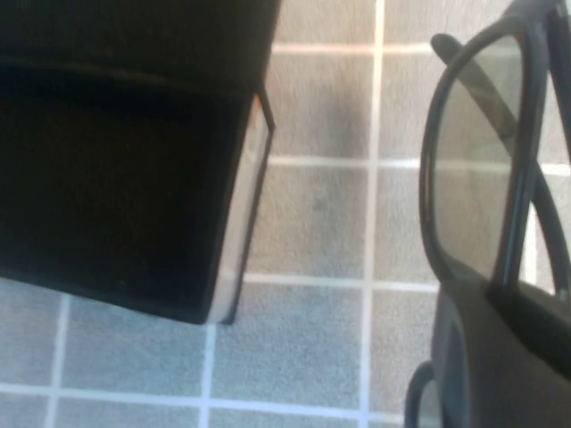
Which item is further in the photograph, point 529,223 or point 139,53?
point 529,223

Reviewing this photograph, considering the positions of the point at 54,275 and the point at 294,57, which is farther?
the point at 294,57

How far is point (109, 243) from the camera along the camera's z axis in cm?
14.4

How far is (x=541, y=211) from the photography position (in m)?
0.170

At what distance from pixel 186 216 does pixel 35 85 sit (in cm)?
5.9

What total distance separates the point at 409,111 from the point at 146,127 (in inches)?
3.39

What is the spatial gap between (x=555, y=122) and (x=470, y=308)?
0.098 metres

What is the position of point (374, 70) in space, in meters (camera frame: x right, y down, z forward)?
(0.031, -0.052, 0.183)

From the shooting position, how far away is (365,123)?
18.1 cm

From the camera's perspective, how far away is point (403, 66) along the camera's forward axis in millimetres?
183

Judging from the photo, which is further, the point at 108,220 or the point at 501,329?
the point at 108,220

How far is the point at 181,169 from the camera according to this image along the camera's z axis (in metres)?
0.145

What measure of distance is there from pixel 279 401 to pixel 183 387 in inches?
1.21

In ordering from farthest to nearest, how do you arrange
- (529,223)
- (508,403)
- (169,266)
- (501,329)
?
(529,223)
(169,266)
(501,329)
(508,403)

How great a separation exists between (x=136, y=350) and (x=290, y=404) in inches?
2.04

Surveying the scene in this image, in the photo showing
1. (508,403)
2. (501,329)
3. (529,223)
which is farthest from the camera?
(529,223)

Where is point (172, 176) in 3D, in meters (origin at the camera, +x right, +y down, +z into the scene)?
(-0.030, -0.013, 0.145)

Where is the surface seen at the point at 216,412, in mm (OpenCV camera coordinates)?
(-21, 58, 169)

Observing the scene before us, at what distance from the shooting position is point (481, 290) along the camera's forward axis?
110 millimetres

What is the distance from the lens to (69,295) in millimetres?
179

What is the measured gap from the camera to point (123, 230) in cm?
14.4

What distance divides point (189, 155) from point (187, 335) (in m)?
0.061

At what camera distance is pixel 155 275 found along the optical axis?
5.55 inches
